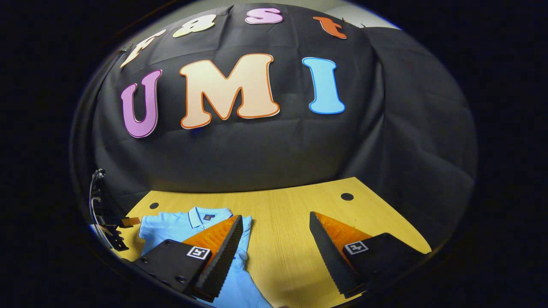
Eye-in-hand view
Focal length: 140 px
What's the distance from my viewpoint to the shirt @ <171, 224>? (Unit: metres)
0.324 m
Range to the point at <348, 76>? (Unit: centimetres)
46.6 cm
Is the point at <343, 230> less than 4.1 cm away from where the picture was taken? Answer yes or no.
no
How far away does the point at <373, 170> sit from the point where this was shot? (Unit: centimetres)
68.4 cm
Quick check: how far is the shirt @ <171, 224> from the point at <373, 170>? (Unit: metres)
1.058 m
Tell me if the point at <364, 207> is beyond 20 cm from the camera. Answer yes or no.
yes
